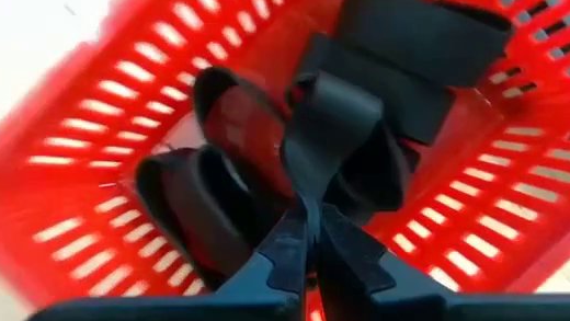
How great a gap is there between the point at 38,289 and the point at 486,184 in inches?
5.04

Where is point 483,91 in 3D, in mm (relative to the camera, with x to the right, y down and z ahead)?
(71, -25, 127)

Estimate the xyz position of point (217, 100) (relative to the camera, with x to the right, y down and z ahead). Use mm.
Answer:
(-24, -21, 126)

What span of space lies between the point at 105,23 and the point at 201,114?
0.151 ft

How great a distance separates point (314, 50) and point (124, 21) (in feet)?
0.180

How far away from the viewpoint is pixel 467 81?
0.103 metres

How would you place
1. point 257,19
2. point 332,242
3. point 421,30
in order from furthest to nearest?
point 257,19 > point 421,30 > point 332,242

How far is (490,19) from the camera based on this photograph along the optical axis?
0.100m

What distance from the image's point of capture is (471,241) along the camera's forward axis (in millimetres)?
103

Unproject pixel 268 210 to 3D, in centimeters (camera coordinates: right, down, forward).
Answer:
(-0.5, 1.6, 11.0)

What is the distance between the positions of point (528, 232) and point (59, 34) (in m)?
0.169

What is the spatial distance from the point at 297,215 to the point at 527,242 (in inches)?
2.21

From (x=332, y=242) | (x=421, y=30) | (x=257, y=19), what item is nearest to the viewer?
(x=332, y=242)

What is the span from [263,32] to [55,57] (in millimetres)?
82

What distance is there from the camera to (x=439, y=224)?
11.6 cm

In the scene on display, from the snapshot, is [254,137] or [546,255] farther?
[254,137]

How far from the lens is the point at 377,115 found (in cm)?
9.9

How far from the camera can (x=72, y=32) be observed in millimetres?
136

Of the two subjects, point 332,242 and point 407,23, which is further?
point 407,23

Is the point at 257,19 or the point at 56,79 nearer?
the point at 56,79

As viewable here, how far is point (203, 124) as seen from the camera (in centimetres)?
12.4

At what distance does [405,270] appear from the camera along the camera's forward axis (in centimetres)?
6.6

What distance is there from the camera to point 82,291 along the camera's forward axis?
0.093 meters
